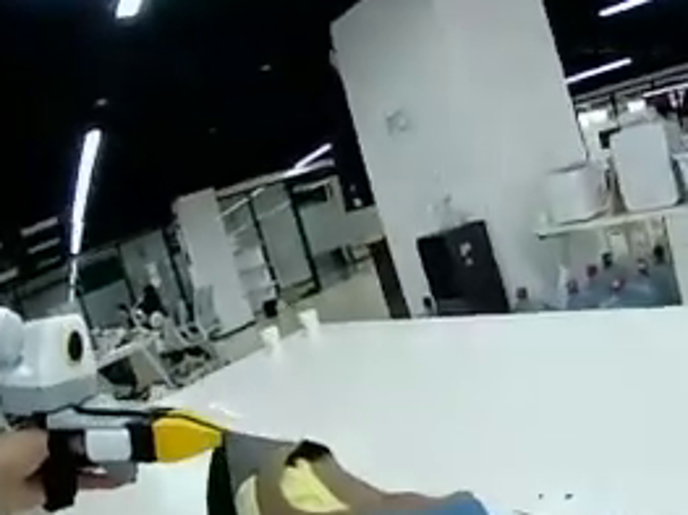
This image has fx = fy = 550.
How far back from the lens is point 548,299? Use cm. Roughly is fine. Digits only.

277

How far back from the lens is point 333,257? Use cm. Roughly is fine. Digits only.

522

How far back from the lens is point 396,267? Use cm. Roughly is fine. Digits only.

366

